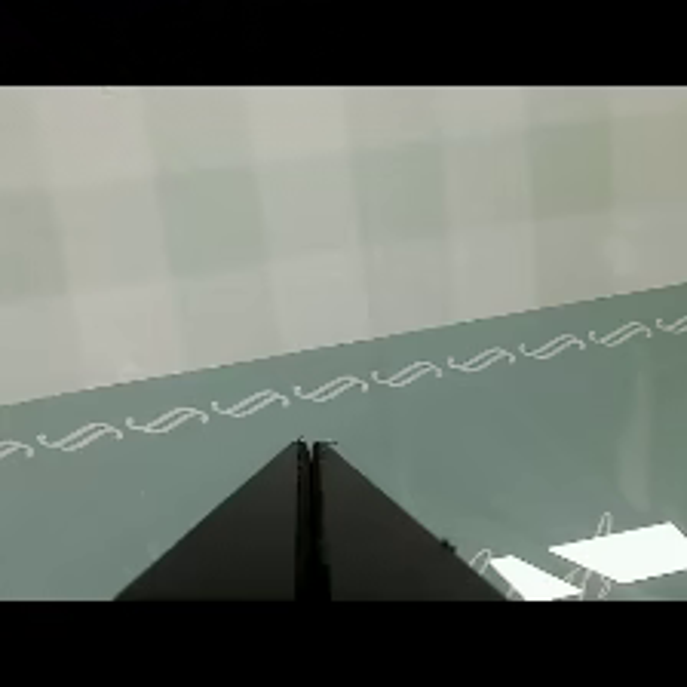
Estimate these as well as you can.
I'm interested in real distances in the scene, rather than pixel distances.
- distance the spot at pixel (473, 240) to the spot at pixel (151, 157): 0.14 meters
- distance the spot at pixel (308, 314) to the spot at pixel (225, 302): 0.04 meters
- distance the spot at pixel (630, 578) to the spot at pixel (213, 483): 0.21 meters
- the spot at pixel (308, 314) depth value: 0.31 meters
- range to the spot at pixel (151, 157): 0.28 meters
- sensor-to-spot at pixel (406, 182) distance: 0.31 meters
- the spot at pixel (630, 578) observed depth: 0.36 meters
